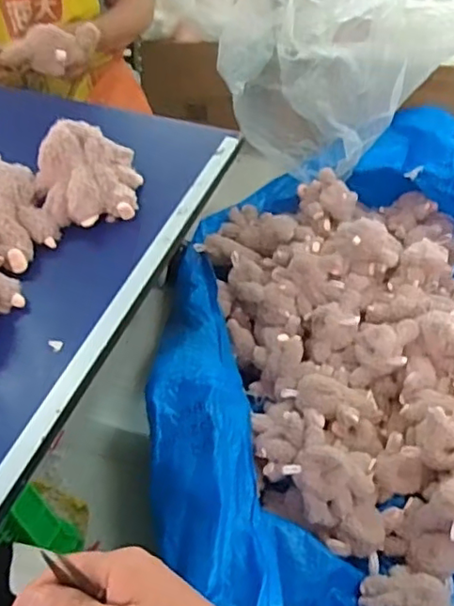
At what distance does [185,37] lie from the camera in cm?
150.6

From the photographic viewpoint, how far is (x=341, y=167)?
4.162 ft

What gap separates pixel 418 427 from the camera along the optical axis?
936mm

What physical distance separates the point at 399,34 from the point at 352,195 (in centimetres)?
33.8

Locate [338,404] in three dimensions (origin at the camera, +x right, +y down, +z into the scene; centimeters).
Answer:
(18.3, 16.6, 96.5)

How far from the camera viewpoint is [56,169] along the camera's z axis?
63.5 cm

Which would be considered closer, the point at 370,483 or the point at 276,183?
the point at 370,483

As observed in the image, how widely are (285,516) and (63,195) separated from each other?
599mm

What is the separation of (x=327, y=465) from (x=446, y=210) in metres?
0.69

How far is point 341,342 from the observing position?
1057 mm

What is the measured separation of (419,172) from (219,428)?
727mm

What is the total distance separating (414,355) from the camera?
101.7 cm

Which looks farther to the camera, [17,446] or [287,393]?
[287,393]

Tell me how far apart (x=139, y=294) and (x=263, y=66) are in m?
1.01

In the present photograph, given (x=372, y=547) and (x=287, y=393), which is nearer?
(x=372, y=547)

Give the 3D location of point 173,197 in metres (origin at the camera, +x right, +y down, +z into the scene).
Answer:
(-0.059, -0.117, 0.680)

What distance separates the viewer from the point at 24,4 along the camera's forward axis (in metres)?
1.00

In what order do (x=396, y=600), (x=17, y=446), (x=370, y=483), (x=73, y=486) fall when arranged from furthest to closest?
1. (x=73, y=486)
2. (x=370, y=483)
3. (x=396, y=600)
4. (x=17, y=446)

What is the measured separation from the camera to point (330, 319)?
1.06m

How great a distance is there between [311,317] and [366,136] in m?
0.42

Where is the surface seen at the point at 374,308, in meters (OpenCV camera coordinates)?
(0.270, 0.011, 1.082)

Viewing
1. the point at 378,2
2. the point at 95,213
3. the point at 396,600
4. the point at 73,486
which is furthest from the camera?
the point at 378,2

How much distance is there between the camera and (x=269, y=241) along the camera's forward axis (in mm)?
1287
